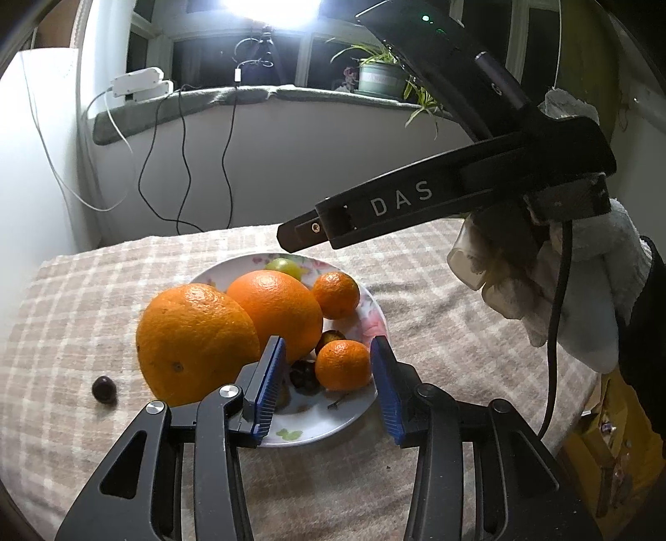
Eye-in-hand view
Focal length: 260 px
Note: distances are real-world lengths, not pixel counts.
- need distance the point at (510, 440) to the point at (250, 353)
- approximately 0.12 meters
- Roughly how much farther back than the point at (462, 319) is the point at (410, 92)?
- approximately 0.21 meters
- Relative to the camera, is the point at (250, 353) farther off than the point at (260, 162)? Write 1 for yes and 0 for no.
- 0
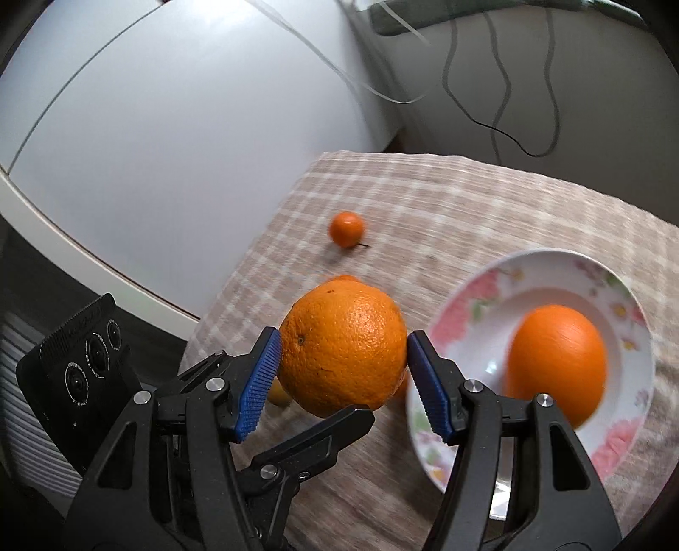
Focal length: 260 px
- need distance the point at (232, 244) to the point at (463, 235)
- approximately 0.33 meters
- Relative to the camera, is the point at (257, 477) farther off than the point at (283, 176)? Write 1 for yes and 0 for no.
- 0
